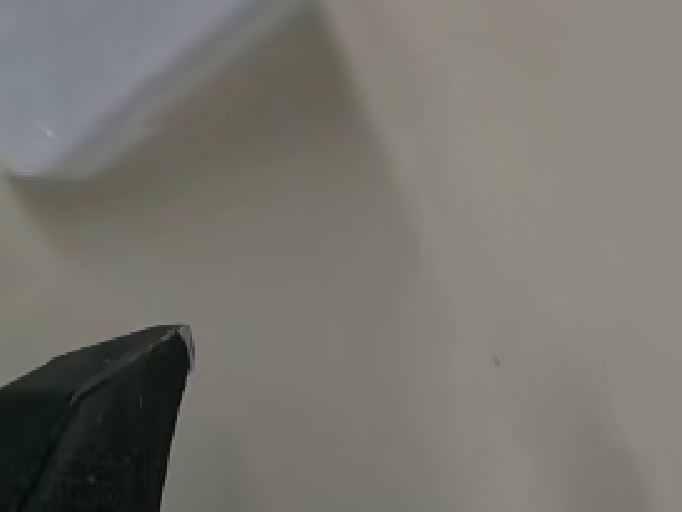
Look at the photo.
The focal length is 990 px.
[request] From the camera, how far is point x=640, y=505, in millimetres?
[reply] 195 millimetres
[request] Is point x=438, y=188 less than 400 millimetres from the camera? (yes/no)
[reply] yes
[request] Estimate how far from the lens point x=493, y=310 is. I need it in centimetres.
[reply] 19.9 centimetres
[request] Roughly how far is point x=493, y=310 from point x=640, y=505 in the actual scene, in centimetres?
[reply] 5.0 centimetres
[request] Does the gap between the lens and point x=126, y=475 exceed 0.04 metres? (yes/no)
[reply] yes
